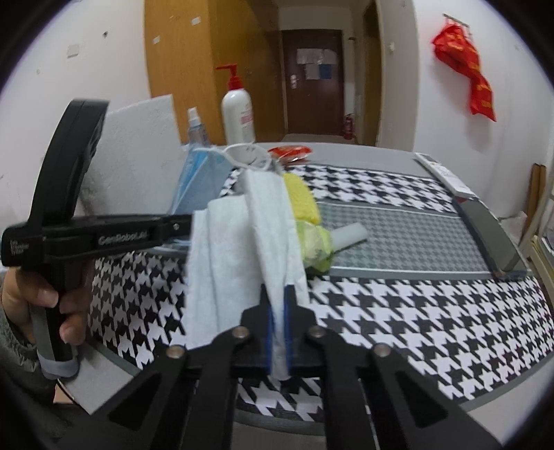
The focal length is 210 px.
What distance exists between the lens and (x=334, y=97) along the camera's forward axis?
2.999 m

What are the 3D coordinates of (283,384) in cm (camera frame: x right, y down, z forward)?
(0.4, 9.2, 10.8)

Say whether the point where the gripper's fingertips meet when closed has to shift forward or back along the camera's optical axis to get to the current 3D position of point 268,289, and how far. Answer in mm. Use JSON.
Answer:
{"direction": "back", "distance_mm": 26}

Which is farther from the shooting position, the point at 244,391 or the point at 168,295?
the point at 168,295

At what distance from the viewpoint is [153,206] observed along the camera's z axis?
24.5 cm

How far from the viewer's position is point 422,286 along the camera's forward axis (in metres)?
0.152

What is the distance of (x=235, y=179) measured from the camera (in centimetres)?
33.9

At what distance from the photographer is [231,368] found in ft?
0.199

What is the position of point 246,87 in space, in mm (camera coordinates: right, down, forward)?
(-290, -1367, 1595)

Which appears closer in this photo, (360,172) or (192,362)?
(192,362)

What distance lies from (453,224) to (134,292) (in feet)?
1.271

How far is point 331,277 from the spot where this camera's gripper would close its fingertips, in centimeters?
6.2

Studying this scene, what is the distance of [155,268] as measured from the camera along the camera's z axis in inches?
7.59

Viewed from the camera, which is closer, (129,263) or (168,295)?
(168,295)

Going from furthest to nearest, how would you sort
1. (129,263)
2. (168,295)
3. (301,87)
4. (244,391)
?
(301,87)
(129,263)
(168,295)
(244,391)

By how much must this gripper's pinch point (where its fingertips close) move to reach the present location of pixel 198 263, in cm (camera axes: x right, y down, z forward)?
(-5.7, -1.7, 1.2)

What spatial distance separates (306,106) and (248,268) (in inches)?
152.21

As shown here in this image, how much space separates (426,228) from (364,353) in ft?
0.692

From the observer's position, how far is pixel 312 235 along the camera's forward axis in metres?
0.148

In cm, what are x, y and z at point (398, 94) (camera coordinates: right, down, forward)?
(88.5, -103.1, 110.1)

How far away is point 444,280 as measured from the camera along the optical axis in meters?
0.151

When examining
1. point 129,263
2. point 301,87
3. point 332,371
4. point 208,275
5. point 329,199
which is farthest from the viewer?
point 301,87

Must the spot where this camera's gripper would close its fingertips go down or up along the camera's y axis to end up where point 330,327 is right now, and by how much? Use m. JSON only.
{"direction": "down", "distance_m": 0.028}

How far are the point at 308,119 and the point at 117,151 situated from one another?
3816mm

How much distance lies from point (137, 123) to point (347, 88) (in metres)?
3.802

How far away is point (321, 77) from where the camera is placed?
2.798 m

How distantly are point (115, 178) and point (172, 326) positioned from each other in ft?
0.560
